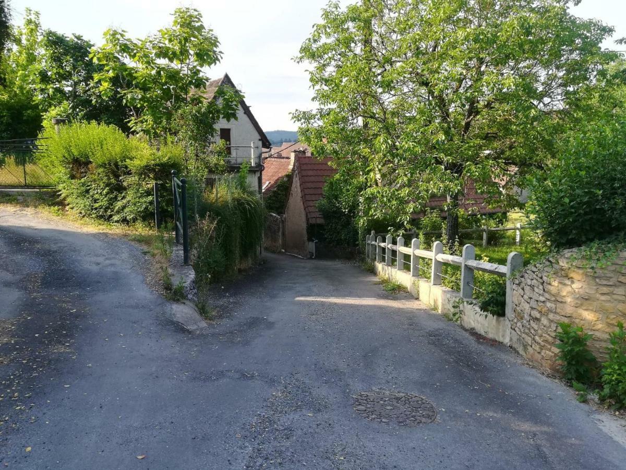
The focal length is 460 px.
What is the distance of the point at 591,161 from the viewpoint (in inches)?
204

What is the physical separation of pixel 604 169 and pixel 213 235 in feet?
26.2

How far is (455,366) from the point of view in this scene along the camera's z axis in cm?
575

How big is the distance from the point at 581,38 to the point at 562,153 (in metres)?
6.72

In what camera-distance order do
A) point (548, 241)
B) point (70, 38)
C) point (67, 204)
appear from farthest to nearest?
point (70, 38) → point (67, 204) → point (548, 241)

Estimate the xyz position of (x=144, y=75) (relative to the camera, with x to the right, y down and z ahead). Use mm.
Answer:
(-4994, -4701, 13570)

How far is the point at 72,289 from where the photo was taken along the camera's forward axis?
7.47m

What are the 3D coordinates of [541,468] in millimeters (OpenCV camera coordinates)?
(1791, 1832, 3600)

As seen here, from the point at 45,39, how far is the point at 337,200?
53.0ft

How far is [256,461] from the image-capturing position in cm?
358

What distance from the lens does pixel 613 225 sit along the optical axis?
4934 mm

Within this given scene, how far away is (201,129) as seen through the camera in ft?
45.6

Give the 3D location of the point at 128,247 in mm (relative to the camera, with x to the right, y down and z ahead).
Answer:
(-4141, 275, 10297)

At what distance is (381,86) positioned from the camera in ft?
38.0

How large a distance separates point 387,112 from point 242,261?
6.00 meters

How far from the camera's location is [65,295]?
7117 mm

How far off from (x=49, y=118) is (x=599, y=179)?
23.3 m

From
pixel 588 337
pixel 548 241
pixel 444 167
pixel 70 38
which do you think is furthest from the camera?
pixel 70 38

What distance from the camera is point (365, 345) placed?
6523mm

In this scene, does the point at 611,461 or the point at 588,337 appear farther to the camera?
the point at 588,337

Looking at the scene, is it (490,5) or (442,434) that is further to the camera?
(490,5)

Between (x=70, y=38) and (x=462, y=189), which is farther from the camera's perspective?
(x=70, y=38)

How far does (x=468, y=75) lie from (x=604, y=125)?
599 cm
